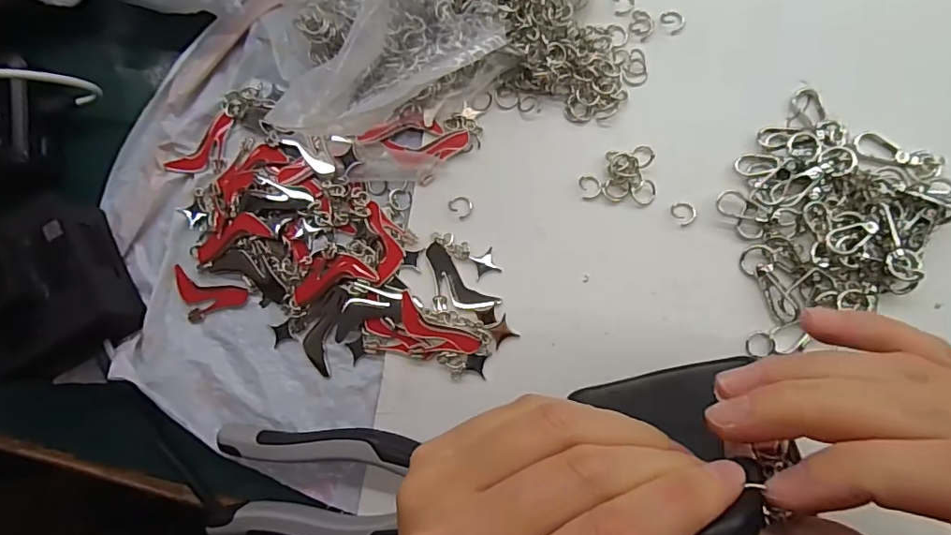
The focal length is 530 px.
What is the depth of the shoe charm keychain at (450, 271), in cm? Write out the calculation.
Endpoints: (435, 234), (486, 310)
Real size ≈ 4.7 cm
Size in the image = √((486 − 435)² + (310 − 234)²) = 92 px
Depth = focal length × real size ÷ size in the image = 530 × 4.7 ÷ 92 = 27.1 cm
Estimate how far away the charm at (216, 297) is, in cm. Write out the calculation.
Endpoints: (173, 270), (249, 296)
Real size ≈ 4.4 cm
Size in the image = √((249 − 173)² + (296 − 270)²) = 80 px
Depth = focal length × real size ÷ size in the image = 530 × 4.4 ÷ 80 = 29.1 cm
